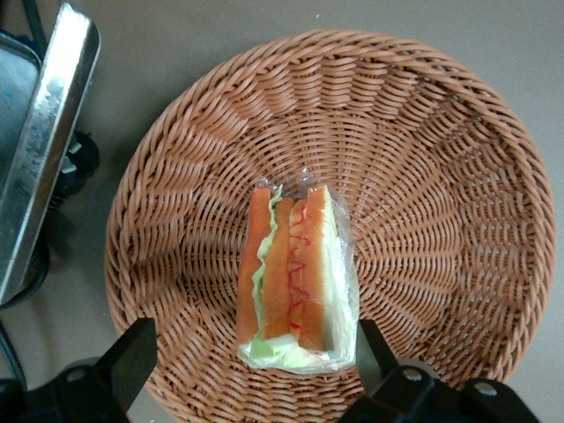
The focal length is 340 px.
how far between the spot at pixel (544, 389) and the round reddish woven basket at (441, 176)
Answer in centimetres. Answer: Around 23.6 centimetres.
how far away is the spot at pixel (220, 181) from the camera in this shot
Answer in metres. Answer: I'd estimate 0.242 metres.
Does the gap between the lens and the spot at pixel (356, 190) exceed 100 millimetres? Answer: Yep.
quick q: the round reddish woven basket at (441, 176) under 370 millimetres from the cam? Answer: Yep.
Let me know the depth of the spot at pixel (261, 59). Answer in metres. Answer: Roughly 0.193 metres.
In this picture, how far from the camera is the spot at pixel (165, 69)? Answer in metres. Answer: The spot at pixel (165, 69) sits about 0.239 metres away.
